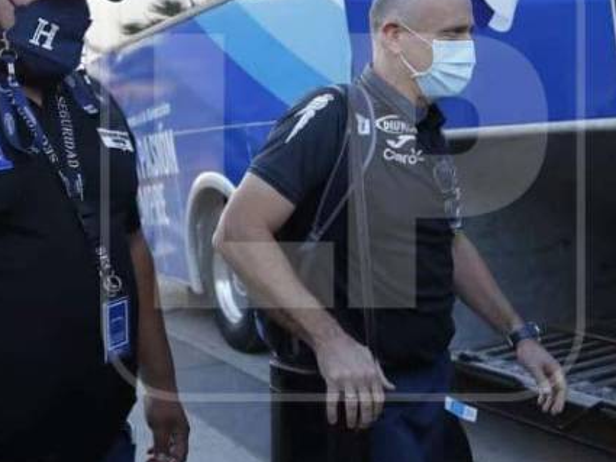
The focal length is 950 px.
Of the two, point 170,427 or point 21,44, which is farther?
point 170,427

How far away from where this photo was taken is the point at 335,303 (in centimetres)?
184

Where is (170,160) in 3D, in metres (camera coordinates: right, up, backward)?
(-0.42, 0.22, -2.96)

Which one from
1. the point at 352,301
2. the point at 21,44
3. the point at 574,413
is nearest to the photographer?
the point at 21,44

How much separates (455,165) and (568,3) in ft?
1.65

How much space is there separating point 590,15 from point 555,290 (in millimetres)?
637

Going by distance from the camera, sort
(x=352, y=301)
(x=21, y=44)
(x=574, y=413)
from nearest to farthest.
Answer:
(x=21, y=44) → (x=352, y=301) → (x=574, y=413)

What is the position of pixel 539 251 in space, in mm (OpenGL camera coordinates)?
(505, -44, -2065)

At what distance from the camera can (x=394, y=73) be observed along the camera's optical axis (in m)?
1.87

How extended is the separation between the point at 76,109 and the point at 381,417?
2.69 ft

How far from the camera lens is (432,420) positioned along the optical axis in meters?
1.89

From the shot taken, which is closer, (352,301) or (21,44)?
(21,44)

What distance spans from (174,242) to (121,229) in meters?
0.64

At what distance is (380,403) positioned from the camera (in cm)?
180

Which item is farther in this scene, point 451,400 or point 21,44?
point 451,400

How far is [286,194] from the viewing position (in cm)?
182

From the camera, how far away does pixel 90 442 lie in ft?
5.59

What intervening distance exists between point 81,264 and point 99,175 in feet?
0.59

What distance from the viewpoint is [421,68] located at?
1.86 metres

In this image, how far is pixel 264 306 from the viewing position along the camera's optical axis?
1843 millimetres

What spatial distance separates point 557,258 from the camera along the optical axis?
2047 millimetres

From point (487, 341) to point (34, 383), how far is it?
1012mm

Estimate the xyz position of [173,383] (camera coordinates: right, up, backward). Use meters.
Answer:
(-0.26, -0.29, -1.87)
